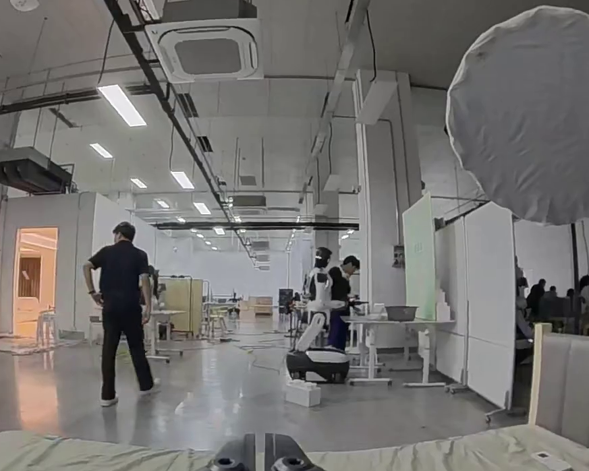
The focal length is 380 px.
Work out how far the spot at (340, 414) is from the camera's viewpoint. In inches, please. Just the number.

115.5

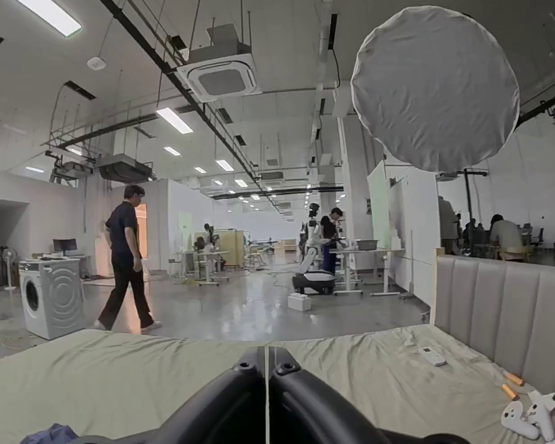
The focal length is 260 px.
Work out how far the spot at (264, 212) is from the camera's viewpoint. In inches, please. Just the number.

313.2

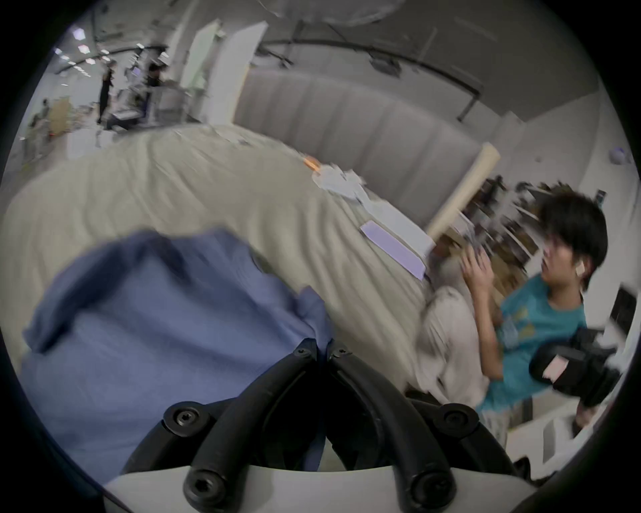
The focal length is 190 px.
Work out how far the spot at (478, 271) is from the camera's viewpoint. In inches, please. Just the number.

14.6

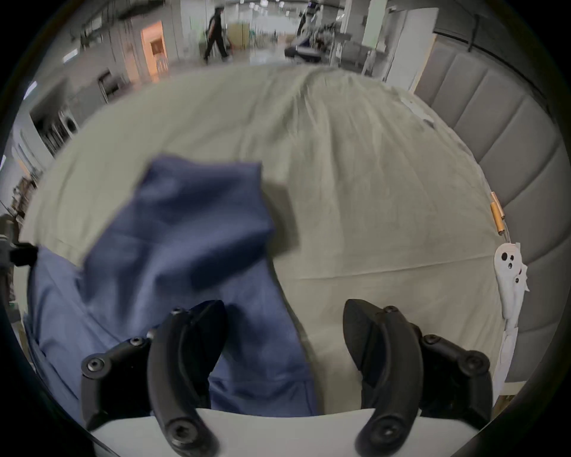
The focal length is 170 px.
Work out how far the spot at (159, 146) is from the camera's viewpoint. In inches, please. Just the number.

6.2

